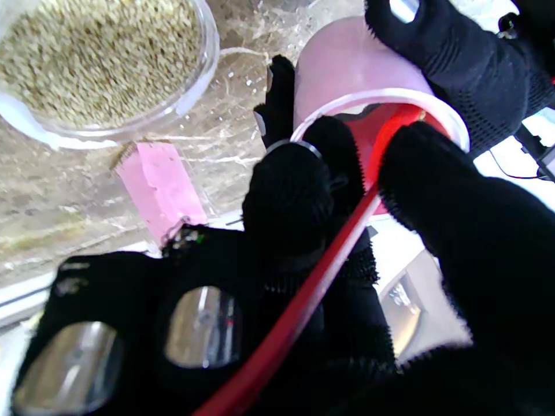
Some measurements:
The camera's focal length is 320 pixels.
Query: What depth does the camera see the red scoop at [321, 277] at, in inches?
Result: 3.1 inches
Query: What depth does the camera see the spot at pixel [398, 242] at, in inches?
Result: 37.8 inches
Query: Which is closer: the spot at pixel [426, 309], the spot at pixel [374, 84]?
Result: the spot at pixel [374, 84]
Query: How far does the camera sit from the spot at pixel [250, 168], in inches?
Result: 21.2 inches
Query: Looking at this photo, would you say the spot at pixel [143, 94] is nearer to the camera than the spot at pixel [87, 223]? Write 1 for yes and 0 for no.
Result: 1
